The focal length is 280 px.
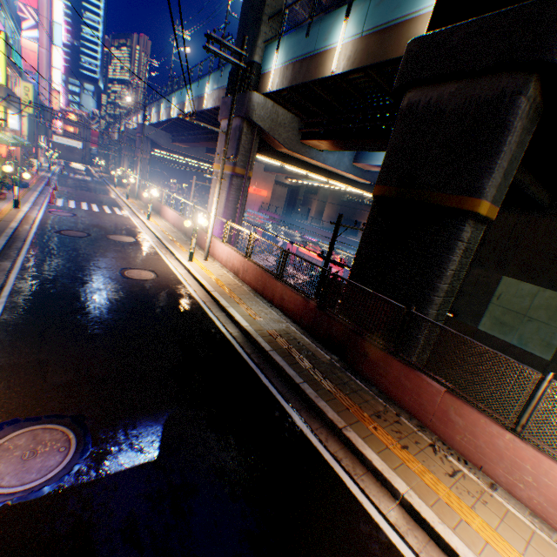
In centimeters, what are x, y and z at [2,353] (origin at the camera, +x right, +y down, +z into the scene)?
(-544, 148, 548)

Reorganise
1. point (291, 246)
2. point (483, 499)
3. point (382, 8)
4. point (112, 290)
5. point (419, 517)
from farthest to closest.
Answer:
1. point (291, 246)
2. point (382, 8)
3. point (112, 290)
4. point (483, 499)
5. point (419, 517)

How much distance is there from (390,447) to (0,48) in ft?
79.3

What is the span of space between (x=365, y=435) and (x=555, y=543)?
298 centimetres

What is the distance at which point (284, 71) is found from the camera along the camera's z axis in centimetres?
1452

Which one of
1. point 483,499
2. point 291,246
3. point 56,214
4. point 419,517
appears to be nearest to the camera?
point 419,517

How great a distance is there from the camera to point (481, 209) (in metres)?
7.02

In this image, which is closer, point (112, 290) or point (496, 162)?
point (496, 162)

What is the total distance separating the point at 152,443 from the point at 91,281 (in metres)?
7.07

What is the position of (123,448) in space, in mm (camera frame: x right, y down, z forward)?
(-2386, 2613, 4277)

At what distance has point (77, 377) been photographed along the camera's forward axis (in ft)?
17.7

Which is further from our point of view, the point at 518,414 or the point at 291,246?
the point at 291,246

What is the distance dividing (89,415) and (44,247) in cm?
990

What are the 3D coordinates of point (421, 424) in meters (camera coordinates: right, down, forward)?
(3.16, 3.22, 6.14)

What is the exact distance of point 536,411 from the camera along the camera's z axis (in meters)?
4.66

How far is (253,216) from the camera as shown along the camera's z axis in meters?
36.2

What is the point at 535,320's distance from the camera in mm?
13031

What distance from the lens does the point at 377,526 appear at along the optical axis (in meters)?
4.09

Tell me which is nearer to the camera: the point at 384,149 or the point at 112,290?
the point at 112,290

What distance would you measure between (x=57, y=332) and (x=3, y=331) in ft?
3.13

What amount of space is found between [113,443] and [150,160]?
1860 inches

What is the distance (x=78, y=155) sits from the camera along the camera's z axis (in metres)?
73.9

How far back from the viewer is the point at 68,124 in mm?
70562
